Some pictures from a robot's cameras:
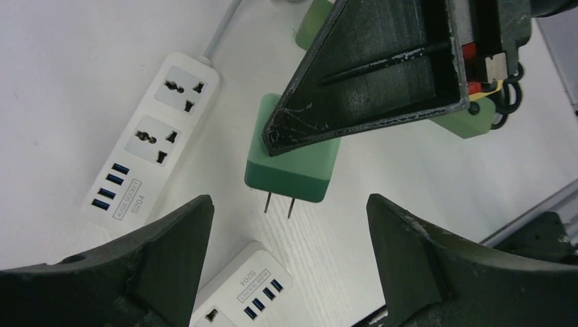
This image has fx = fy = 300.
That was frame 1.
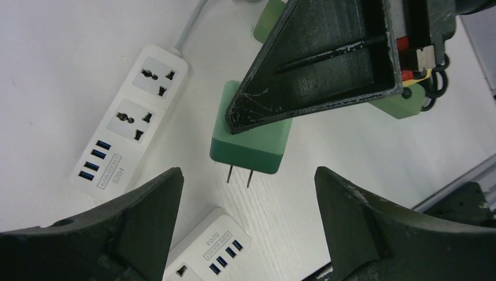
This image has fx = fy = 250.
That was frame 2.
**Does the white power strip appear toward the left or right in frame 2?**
left

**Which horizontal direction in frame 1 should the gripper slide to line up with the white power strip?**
left

